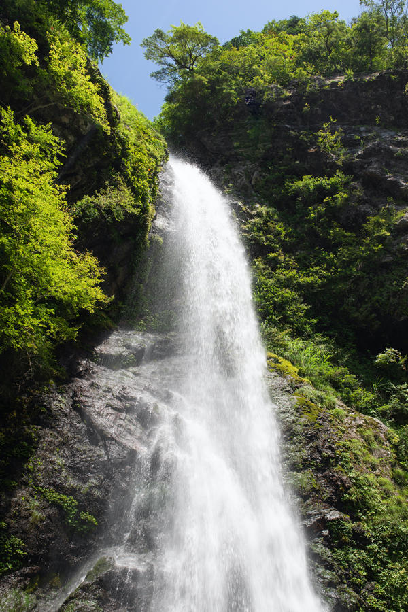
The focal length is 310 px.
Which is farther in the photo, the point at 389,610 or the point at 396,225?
the point at 396,225

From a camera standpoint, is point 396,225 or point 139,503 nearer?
point 139,503

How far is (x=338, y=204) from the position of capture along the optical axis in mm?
15766

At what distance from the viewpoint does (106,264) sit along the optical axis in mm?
10969

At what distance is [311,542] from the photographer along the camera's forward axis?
21.1 ft

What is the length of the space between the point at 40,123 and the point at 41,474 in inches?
361

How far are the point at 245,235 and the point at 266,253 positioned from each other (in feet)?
4.76

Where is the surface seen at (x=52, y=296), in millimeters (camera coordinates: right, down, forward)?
(-4100, -249, 8430)

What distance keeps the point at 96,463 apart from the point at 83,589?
219 cm

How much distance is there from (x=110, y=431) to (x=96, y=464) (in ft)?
2.57

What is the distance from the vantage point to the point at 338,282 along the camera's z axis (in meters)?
14.0

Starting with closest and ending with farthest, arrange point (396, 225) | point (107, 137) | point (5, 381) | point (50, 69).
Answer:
point (5, 381), point (50, 69), point (107, 137), point (396, 225)

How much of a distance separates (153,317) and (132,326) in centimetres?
91

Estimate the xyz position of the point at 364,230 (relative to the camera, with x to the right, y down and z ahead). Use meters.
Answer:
(7.57, -3.57, 14.65)

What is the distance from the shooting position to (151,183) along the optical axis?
1391cm

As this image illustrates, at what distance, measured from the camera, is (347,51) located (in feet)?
75.6

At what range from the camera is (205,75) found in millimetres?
22719

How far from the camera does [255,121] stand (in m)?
21.8

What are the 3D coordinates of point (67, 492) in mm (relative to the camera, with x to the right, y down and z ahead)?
(-2849, 3900, 6500)

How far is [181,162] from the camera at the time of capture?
21500 mm

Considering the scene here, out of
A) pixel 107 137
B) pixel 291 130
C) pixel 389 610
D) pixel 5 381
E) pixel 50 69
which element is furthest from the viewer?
pixel 291 130

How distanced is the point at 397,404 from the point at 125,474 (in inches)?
340
